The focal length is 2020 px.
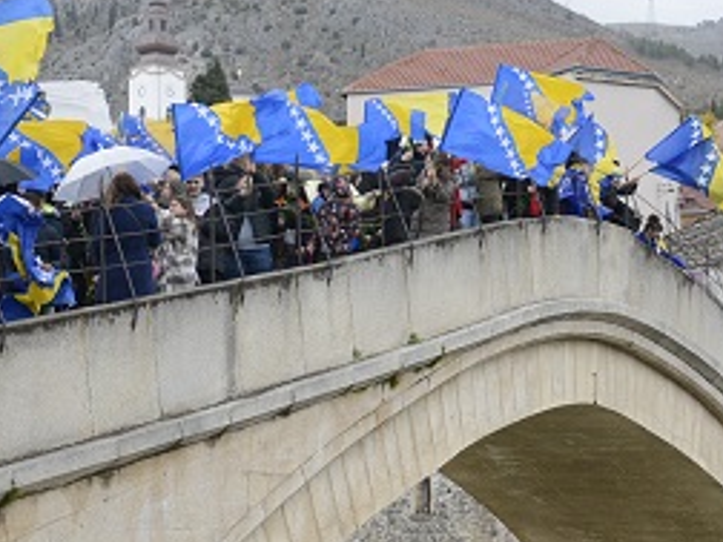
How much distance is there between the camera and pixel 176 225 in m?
11.7

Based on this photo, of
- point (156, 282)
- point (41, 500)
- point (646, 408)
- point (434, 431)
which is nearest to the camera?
point (41, 500)

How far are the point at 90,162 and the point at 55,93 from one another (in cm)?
494

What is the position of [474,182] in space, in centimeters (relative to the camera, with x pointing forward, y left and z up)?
(1584, -89, 70)

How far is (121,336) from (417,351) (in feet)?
11.4

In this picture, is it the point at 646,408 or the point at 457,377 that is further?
the point at 646,408

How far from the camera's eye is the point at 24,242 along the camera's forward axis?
34.6 ft

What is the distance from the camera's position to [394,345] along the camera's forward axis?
508 inches

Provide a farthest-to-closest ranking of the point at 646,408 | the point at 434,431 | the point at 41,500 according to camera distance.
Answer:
the point at 646,408, the point at 434,431, the point at 41,500

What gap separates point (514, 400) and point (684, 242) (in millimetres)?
23023

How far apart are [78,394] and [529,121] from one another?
7520 mm

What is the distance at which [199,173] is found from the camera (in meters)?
13.6

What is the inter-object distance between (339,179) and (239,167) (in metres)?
1.41

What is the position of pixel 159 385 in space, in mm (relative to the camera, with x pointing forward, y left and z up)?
(10203, 1020, -579)

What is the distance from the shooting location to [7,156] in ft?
39.4

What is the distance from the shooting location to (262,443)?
1124 cm

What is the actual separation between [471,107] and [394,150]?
1037 mm

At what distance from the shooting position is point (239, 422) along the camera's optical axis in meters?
10.8

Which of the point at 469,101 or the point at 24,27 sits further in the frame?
the point at 469,101

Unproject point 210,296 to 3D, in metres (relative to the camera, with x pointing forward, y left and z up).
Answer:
(10.73, 0.80, -0.14)

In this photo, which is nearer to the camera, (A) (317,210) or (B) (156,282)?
(B) (156,282)

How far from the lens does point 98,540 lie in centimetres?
965

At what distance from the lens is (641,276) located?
17.2 metres
